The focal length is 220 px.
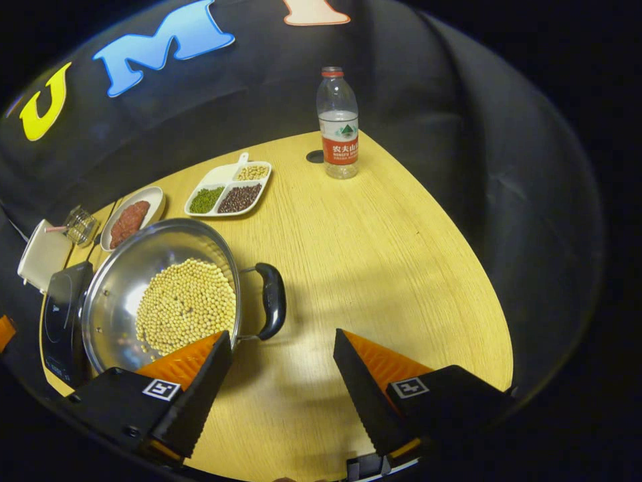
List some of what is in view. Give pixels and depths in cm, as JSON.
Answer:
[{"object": "pot", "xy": [147, 294], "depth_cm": 23.3}]

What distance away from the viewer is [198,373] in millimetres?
73

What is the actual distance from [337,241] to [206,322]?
0.205m

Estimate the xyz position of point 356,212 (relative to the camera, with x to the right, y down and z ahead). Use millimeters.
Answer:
(54, -49, 322)

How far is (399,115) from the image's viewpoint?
18.36 inches

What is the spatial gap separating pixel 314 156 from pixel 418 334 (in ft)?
1.391

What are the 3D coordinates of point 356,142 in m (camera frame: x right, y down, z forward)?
(0.066, -0.183, 0.322)

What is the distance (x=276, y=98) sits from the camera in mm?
421

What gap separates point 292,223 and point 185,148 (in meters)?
0.429

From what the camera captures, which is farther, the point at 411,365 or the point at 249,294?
the point at 249,294

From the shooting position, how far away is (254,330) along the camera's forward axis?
216 mm

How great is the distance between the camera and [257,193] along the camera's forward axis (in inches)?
14.10

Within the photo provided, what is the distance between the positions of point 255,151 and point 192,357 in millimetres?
537

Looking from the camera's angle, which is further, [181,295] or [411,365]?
[181,295]

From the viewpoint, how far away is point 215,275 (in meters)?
0.246

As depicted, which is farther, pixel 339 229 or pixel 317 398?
pixel 339 229

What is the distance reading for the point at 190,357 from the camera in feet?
0.286

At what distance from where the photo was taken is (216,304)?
8.79 inches
